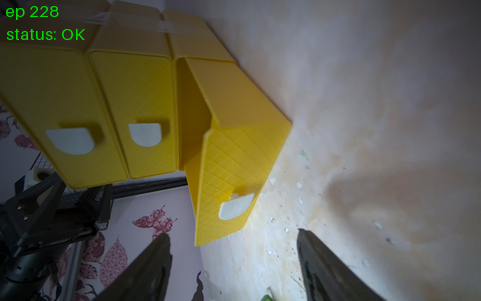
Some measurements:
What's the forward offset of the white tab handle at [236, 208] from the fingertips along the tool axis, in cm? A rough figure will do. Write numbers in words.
Seven centimetres

